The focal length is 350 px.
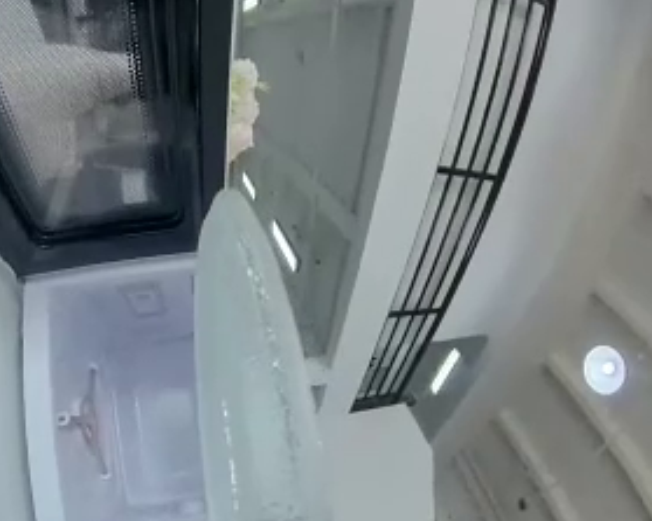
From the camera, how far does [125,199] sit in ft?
1.08

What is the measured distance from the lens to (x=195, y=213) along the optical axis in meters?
0.35

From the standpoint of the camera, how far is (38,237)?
0.32m

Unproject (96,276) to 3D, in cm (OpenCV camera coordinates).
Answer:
(-26.0, 0.6, 35.8)

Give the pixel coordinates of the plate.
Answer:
(272, 470)

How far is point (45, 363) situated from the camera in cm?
29.0

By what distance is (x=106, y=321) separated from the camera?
0.35m

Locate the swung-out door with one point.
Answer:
(61, 78)

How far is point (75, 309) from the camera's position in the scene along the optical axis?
343 millimetres

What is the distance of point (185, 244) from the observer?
0.36m

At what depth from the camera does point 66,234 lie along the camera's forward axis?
325 mm
